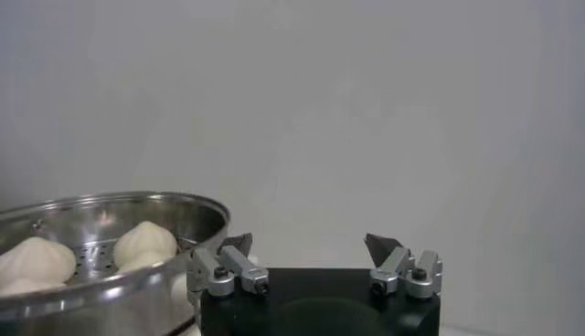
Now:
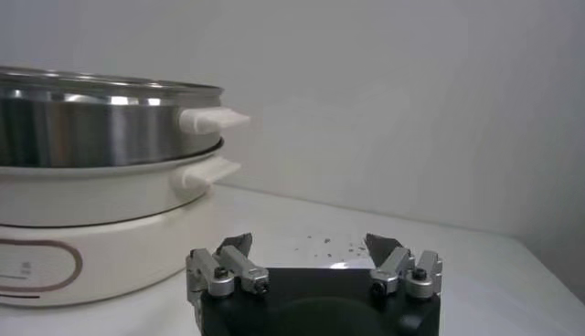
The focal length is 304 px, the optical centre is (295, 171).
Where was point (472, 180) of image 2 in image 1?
[528, 276]
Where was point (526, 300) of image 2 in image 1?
out of view
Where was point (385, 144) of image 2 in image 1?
[416, 235]
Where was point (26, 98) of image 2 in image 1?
out of view
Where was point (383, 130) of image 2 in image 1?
[413, 219]
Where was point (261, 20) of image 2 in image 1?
[271, 108]
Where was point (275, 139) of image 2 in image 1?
[293, 229]
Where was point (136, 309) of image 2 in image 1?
out of view
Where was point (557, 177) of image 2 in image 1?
out of view
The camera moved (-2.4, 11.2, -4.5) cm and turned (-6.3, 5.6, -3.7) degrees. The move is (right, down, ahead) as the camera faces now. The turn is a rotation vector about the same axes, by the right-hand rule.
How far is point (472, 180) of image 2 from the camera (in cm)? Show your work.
In image 1: (528, 276)
Lens distortion: small
Without the rotation = (528, 276) rotated by (6.3, -5.6, 3.7) degrees = (472, 247)
Parallax in y = 247 − 180 = 67 px
Pixels from centre = 247 − 171 = 76 px
Depth = (focal length × move down − pixels from centre × move ahead) / parallax = (304 × 11.2 − 76 × (-4.5)) / 67 = (3404.8 − (-342)) / 67 = 3746.8 / 67 = 55.9 cm
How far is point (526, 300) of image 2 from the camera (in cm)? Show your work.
In image 1: out of view, so can't triangulate
Depth ≈ 38.3 cm
